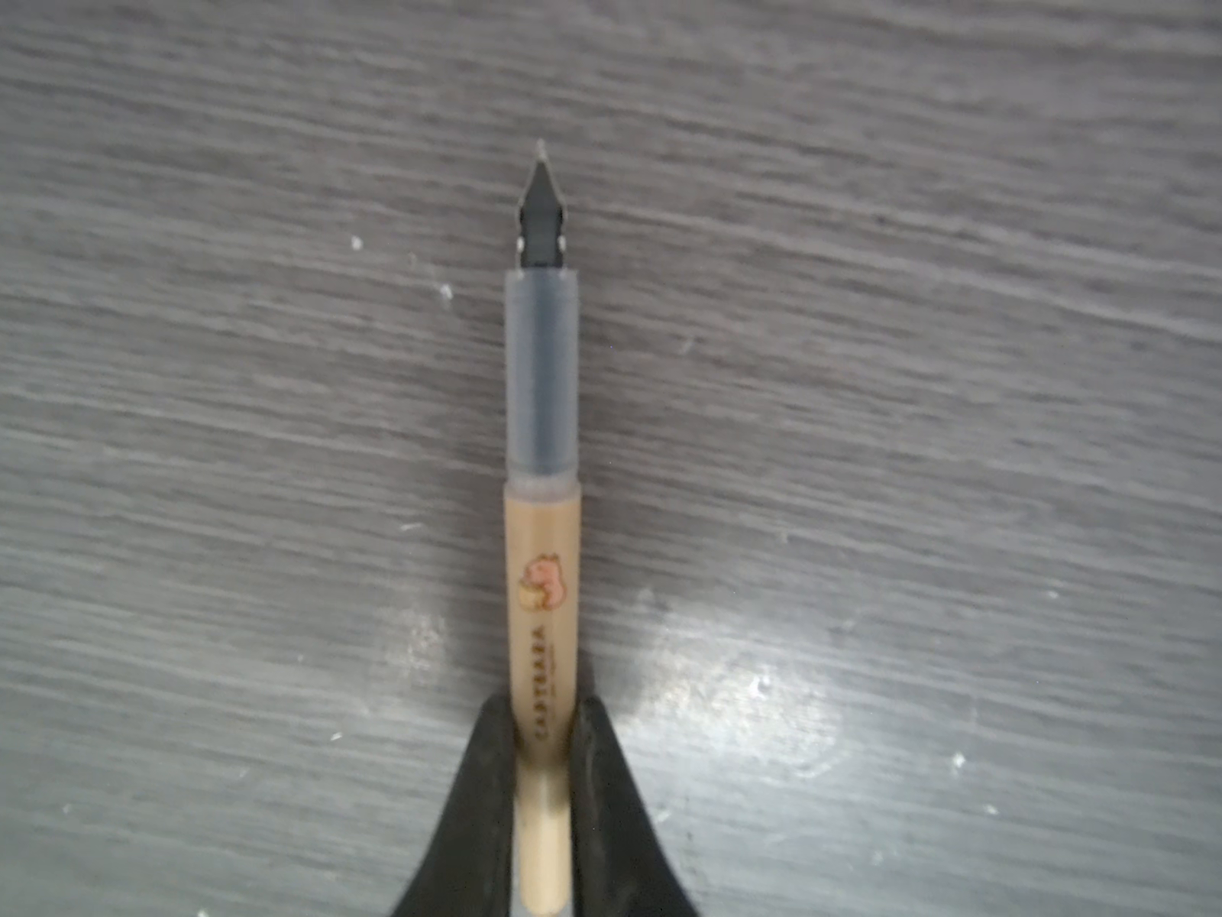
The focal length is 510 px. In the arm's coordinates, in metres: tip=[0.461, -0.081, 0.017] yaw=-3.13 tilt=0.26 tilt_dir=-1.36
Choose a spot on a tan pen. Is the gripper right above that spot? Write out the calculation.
Tan pen: at (542, 638)
Going straight down, the gripper lands at: (533, 733)
Gap right in the image ≈ 0.002 m
Gap up in the image ≈ 0.024 m
Image right, in the arm's axes = (cos(yaw), sin(yaw)) = (cos(-3.13), sin(-3.13)) = (-1.000, -0.012)
Image up, in the arm's axes = (-sin(yaw), cos(yaw)) = (0.012, -1.000)
Move = gap right * image right + gap up * image up = 0.002 * (-1.000, -0.012) + 0.024 * (0.012, -1.000) = (-0.002, -0.024) m
New position = tip + move = (0.461, -0.081) + (-0.002, -0.024) = (0.459, -0.105) m
Distance to move = sqrt((-0.002)^2 + (-0.024)^2) = 0.024 m
Lined up (within 0.02 m)? 0.024 >= 0.02, so no
